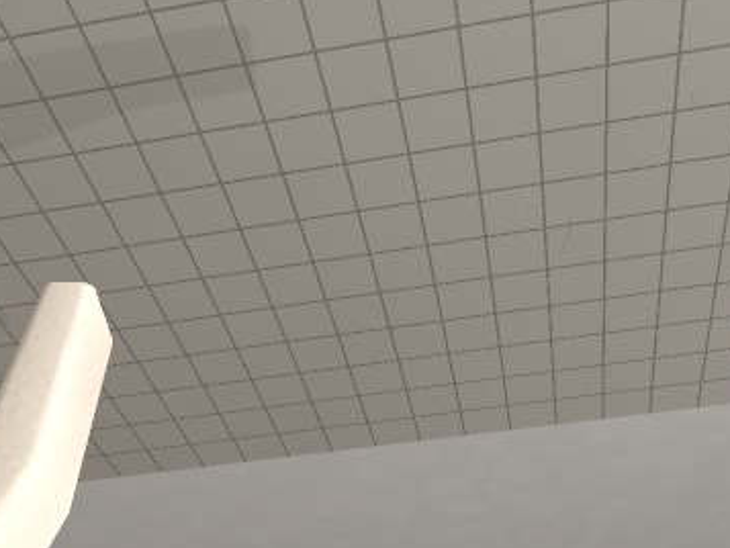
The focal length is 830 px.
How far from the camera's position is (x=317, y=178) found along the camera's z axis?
20.2cm

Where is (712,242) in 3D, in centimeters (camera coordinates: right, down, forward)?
(9.2, -0.9, 21.8)

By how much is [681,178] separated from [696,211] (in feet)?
0.042

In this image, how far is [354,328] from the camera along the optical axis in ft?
0.795

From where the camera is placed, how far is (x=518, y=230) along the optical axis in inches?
8.45

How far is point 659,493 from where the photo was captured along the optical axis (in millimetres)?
1549

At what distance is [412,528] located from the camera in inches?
64.34

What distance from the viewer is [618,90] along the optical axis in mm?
184

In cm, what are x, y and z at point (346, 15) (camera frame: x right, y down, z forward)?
(-0.4, -5.3, 17.1)

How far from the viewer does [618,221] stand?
0.213 metres

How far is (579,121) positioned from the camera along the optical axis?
19.0cm

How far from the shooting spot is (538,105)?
18.7 centimetres

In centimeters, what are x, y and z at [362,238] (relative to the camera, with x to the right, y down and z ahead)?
(0.0, -0.9, 21.6)
